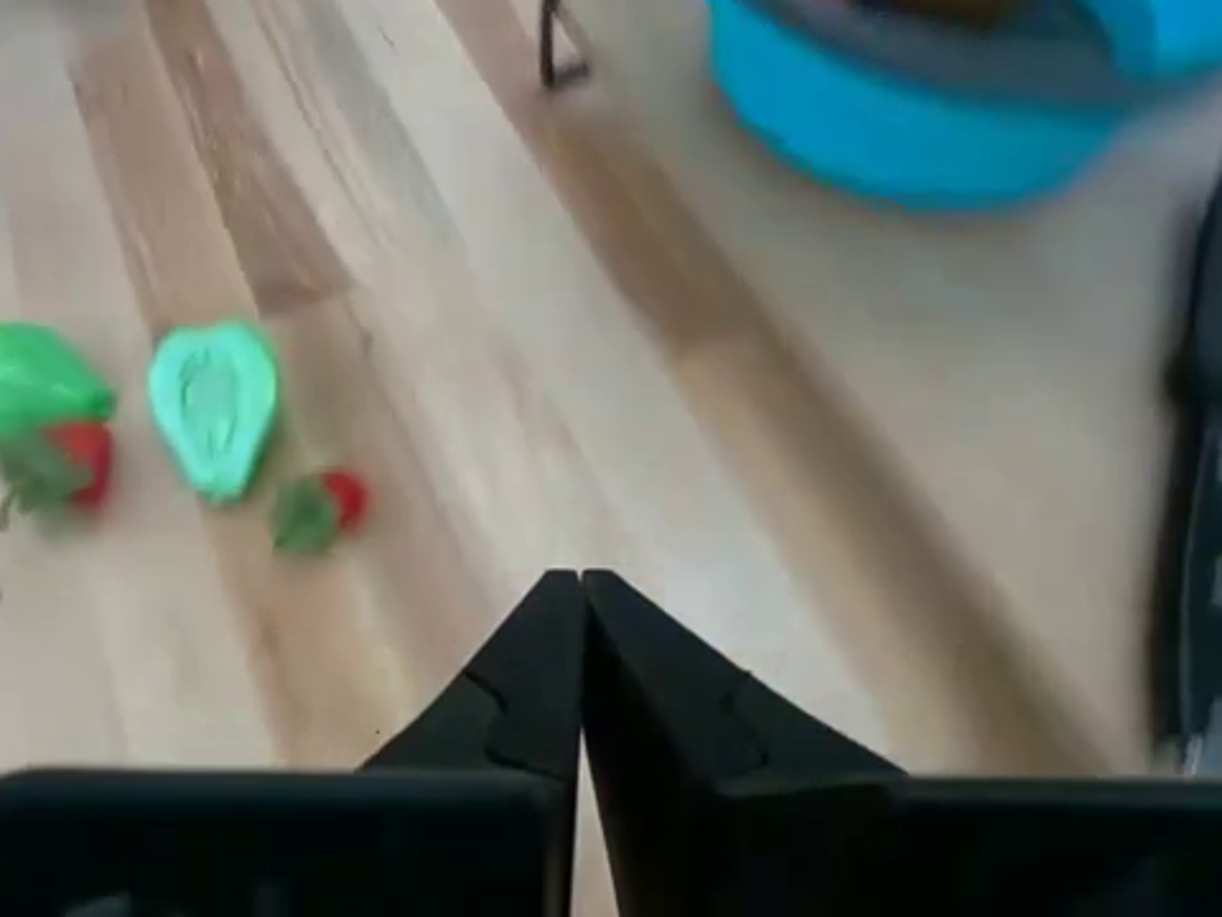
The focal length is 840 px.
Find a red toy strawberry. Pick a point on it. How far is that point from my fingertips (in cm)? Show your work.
Where the fingertips would meet: at (585, 607), depth ≈ 10.9 cm
Red toy strawberry: at (52, 459), depth ≈ 27.3 cm
Ahead = object depth - fingertip depth = 27.3 - 10.9 = 16.4 cm
Right of the fingertips ≈ -16.0 cm
Down from the fingertips ≈ -2.0 cm
Straight-line distance = sqrt(ahead^2 + right^2 + down^2) = sqrt(16.4^2 + (-16.0)^2 + (-2.0)^2) = 23.0 cm
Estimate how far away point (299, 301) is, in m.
0.332
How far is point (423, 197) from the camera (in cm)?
35.2
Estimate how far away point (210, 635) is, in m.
0.276
